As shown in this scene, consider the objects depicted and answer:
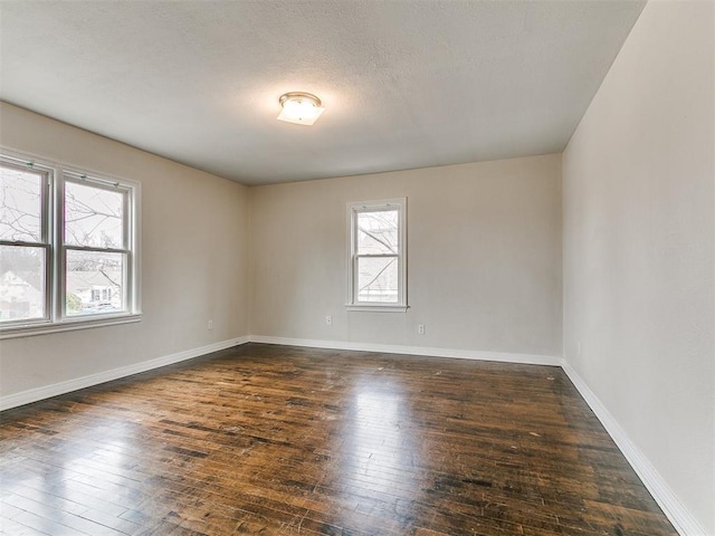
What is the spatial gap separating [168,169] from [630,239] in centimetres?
480

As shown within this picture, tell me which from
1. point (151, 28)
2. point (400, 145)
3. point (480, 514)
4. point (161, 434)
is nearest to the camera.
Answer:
point (480, 514)

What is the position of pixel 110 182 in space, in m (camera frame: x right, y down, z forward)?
(-2.66, -0.92, 3.88)

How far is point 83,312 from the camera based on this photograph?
3.66 m

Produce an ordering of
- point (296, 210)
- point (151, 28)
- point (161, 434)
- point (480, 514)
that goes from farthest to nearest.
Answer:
1. point (296, 210)
2. point (161, 434)
3. point (151, 28)
4. point (480, 514)

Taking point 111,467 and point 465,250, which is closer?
point 111,467

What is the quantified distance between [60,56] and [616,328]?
4.14m

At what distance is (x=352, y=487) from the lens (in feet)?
6.33

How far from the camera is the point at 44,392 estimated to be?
3.28 meters

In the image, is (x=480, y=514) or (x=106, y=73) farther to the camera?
(x=106, y=73)

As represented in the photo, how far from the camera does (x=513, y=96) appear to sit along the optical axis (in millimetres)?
2941

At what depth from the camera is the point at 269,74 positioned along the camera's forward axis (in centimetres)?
259

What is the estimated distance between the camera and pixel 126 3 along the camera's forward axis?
192 cm

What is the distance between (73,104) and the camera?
9.99ft

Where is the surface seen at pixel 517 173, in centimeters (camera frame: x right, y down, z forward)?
(204, -120, 458)

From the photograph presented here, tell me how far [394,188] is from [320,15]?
326 centimetres

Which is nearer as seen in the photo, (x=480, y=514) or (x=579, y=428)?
(x=480, y=514)

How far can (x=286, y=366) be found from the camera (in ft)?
14.4

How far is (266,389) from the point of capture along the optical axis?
357cm

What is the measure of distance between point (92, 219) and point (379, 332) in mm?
3705

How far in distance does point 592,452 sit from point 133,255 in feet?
15.2

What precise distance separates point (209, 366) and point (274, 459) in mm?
2560

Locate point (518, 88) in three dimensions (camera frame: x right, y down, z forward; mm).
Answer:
(1260, -1400, 2814)
